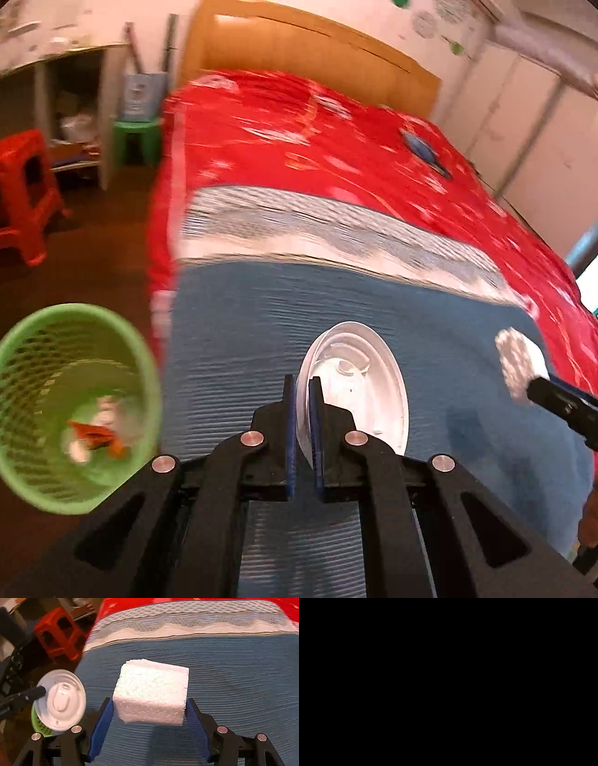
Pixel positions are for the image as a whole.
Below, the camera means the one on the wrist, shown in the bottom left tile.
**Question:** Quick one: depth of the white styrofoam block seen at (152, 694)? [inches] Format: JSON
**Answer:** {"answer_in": 4.6}

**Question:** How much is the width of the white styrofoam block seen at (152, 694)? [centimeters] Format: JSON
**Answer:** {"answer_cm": 6.1}

